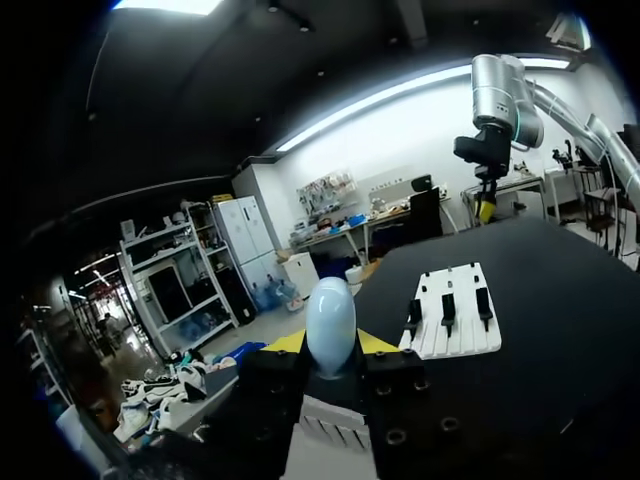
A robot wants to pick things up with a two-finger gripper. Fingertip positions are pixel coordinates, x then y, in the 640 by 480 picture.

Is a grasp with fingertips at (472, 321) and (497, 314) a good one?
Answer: Yes

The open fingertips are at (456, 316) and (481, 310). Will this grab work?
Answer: No

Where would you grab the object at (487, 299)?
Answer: [[472, 316], [496, 311]]

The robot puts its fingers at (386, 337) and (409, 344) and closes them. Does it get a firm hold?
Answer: No

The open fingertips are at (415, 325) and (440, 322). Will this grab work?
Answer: No

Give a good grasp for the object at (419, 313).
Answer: [[400, 317], [431, 324]]

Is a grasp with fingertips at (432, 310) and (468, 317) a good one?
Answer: Yes

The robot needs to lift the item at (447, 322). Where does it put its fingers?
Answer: [[437, 321], [461, 317]]

